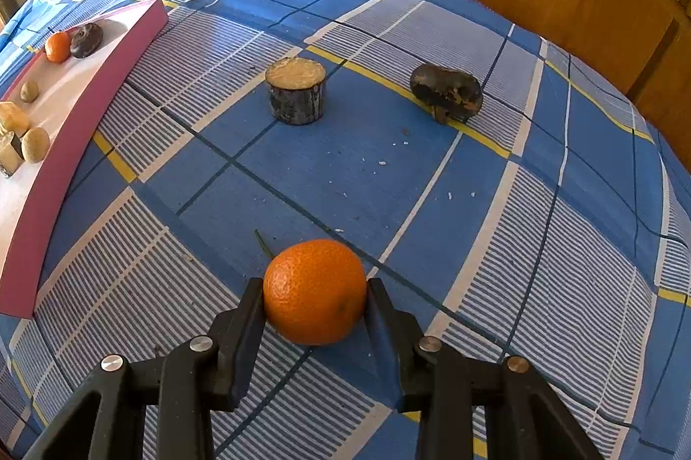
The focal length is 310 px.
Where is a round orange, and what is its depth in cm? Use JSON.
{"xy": [314, 284], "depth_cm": 10.0}
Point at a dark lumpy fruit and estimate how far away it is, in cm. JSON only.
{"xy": [88, 36], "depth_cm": 21.8}
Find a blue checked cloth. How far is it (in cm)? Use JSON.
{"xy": [548, 229], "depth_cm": 14.1}
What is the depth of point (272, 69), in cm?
16.5
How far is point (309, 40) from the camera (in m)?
0.215
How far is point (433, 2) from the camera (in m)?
0.251
